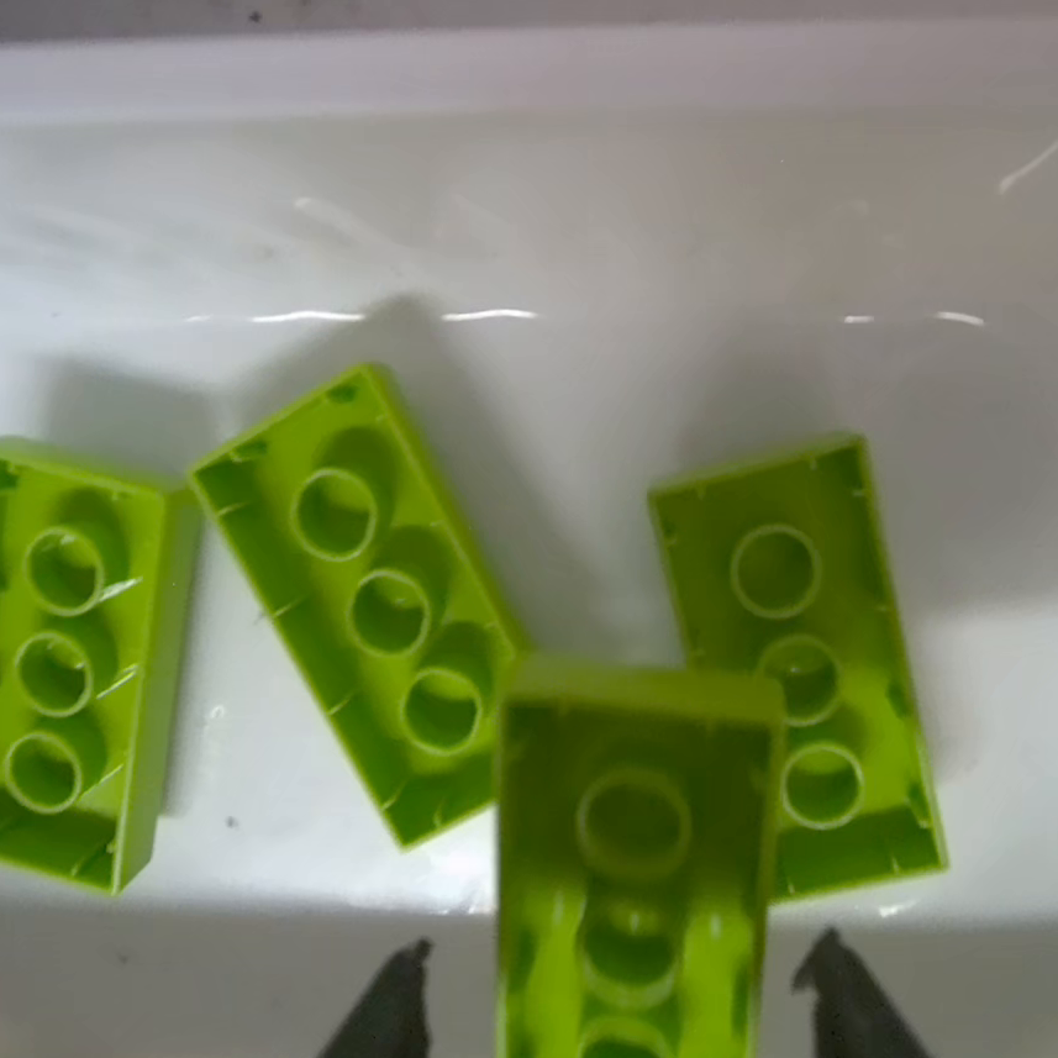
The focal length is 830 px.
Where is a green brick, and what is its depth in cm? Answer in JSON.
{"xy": [770, 532], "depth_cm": 11.9}
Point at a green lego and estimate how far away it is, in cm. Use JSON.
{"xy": [79, 537], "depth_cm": 12.4}
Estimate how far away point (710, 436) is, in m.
0.129
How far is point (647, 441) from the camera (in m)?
0.130
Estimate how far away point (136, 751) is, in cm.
13.0
